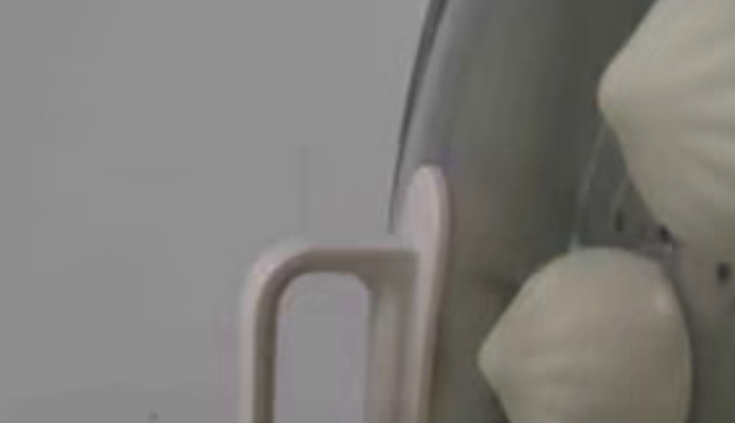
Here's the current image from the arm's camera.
| distance from pixel (350, 85) to pixel (284, 264) (centimeters) | 29.7 |
| pixel (366, 82) depth (centimeters) | 52.1 |
| pixel (366, 82) / pixel (597, 387) distance (centimeters) | 29.4 |
